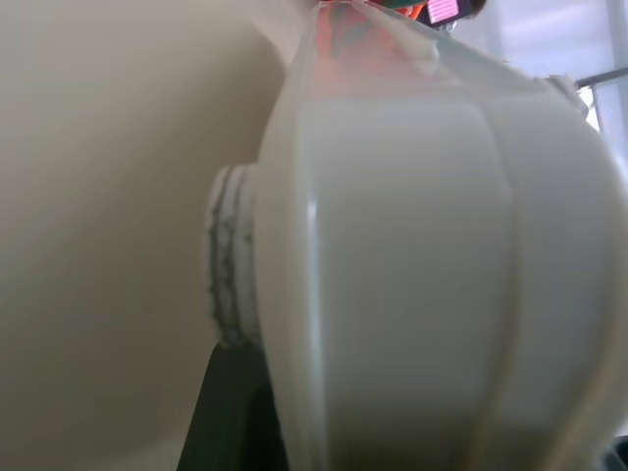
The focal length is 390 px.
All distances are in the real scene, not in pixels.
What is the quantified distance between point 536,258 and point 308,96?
4.1cm

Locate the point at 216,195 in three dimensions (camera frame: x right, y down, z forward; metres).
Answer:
(-0.016, -0.007, 0.062)

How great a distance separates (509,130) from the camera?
5.6cm

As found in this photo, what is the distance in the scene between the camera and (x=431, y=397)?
0.172 feet

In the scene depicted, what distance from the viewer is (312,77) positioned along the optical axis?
6.8cm

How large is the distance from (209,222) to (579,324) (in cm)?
5.5

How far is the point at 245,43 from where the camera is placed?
0.162 m

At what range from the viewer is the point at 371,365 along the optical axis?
5.1 cm

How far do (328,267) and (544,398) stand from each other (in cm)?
3.5

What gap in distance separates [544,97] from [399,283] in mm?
33

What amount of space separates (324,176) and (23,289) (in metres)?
0.071

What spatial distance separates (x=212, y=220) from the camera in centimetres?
5.8

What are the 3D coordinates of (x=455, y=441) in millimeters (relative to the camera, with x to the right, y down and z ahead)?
(21, 30, 56)

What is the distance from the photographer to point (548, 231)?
0.051 m

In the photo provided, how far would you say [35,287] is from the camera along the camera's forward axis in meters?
0.083

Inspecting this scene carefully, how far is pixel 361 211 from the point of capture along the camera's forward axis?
0.054 m

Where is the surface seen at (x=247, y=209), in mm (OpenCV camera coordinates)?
(-9, -4, 55)

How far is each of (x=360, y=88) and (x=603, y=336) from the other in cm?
5.1
